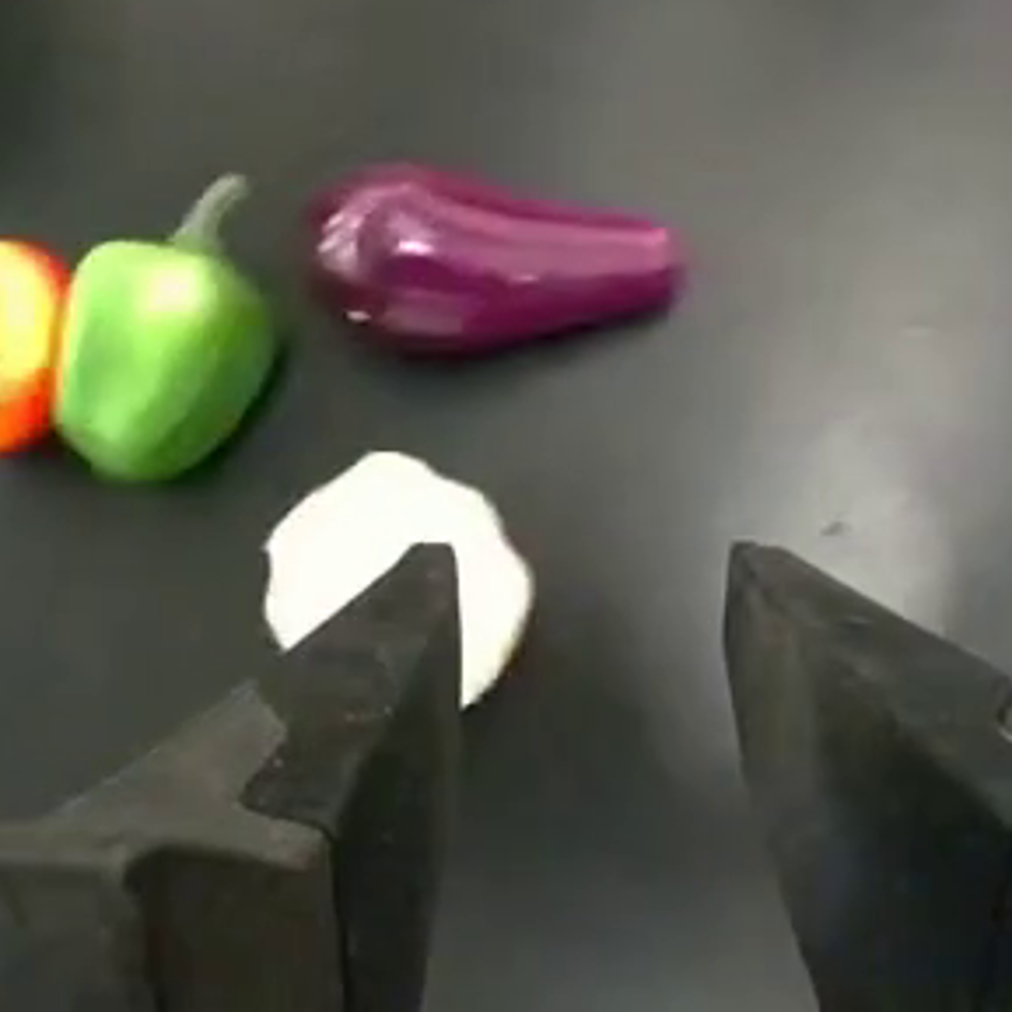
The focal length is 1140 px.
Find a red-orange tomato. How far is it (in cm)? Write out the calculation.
Location: (29, 281)
Edge pixels: (5, 455), (12, 241)
Size in pixels = sqrt((12 - 5)**2 + (455 - 241)**2) = 214 px
True size ~ 3.2 cm
Depth = focal length * true size / size in pixels = 1140 * 3.2 / 214 = 17.0 cm
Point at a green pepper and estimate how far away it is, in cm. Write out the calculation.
Location: (169, 323)
Edge pixels: (138, 244), (184, 471)
Size in pixels = sqrt((184 - 138)**2 + (471 - 244)**2) = 232 px
True size ~ 3.4 cm
Depth = focal length * true size / size in pixels = 1140 * 3.4 / 232 = 16.7 cm
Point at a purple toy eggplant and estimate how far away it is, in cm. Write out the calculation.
Location: (470, 271)
Edge pixels: (316, 234), (650, 312)
Size in pixels = sqrt((650 - 316)**2 + (312 - 234)**2) = 343 px
True size ~ 5.2 cm
Depth = focal length * true size / size in pixels = 1140 * 5.2 / 343 = 17.3 cm
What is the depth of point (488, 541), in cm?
16.1
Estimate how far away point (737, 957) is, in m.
0.159
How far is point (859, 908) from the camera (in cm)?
7.6
